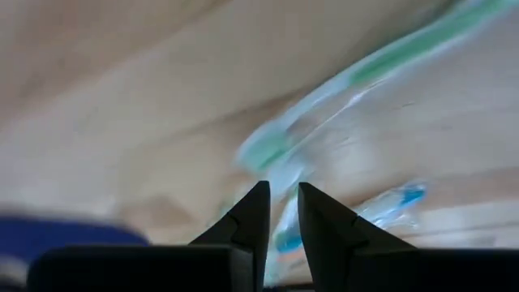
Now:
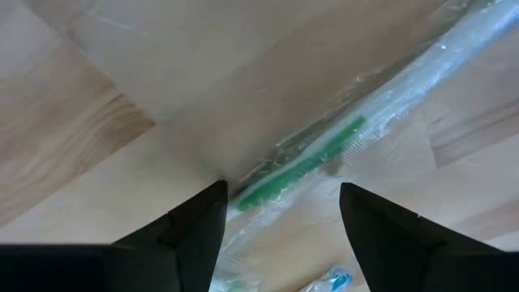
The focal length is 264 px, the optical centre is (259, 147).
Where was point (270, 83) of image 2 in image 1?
out of view
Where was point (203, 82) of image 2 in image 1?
out of view
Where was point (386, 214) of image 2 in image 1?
on the gripper
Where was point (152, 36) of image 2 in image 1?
out of view
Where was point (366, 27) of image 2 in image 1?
out of view
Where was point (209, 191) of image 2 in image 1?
on the gripper
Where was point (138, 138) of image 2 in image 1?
out of view
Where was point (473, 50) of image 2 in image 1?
out of view
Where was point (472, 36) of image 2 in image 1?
out of view
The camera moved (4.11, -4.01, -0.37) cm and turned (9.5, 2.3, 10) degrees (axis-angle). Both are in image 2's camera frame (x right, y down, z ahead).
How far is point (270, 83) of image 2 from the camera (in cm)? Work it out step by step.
Match in image 1: out of view, so can't triangulate
Depth by eye ≈ 8.2 cm
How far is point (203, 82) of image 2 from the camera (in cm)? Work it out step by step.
Match in image 1: out of view, so can't triangulate
Depth by eye ≈ 7.9 cm
